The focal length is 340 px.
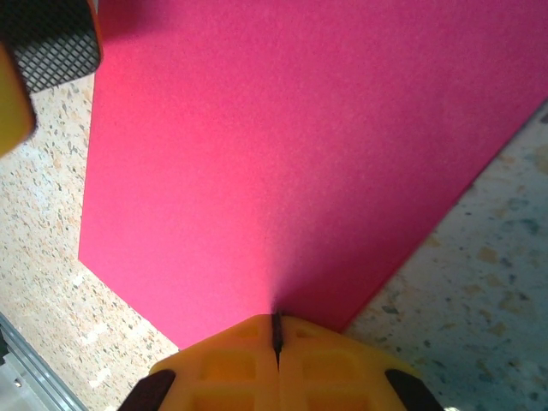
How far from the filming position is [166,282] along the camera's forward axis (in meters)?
0.119

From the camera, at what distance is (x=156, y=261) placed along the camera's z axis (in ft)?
0.387

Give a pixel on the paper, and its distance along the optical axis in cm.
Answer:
(282, 145), 7.2 cm

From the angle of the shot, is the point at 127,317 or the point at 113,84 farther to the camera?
the point at 127,317

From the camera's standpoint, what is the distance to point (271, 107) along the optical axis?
0.230 feet

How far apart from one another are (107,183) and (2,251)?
0.580 ft

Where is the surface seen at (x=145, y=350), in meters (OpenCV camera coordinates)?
(-0.059, 0.065, 0.152)

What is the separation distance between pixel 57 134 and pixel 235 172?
8.8cm

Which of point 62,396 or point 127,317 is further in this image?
point 62,396

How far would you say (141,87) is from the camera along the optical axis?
0.090m

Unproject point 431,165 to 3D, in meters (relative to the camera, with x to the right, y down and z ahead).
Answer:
(0.027, -0.007, 0.057)

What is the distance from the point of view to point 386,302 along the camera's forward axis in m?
0.071

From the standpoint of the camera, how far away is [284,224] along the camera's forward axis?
0.079m

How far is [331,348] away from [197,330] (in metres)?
0.064

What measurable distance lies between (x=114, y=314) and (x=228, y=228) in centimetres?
10.2

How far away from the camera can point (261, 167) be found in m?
0.077

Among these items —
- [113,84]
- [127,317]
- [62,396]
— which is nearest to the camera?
[113,84]

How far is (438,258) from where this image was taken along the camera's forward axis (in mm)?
62
